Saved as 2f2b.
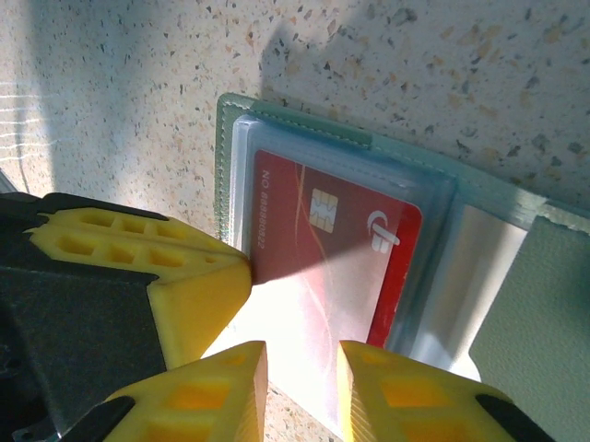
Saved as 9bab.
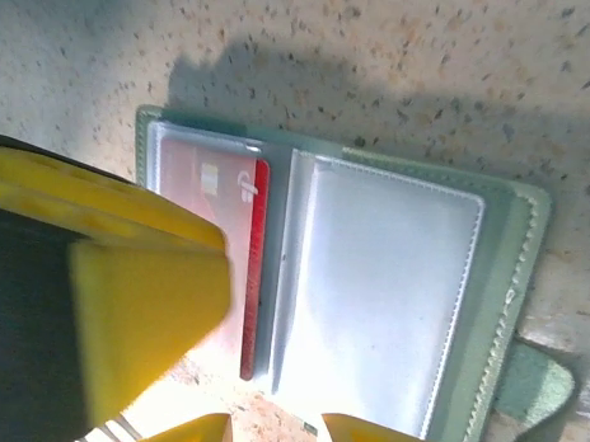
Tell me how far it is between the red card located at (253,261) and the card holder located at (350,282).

Somewhere around 0.036 m.

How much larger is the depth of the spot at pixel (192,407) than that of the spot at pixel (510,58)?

Estimated 0.107 m.

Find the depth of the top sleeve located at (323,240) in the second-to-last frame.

The top sleeve located at (323,240) in the second-to-last frame sits about 0.102 m away.

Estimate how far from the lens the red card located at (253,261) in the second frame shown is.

Somewhere near 0.172 m.

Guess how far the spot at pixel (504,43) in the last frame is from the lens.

It's about 0.125 m away.

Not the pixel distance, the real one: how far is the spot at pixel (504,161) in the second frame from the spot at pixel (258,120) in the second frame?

It comes to 0.083 m.

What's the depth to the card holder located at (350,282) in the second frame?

It's about 0.156 m away.

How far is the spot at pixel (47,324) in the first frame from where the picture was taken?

It's roughly 0.088 m from the lens.

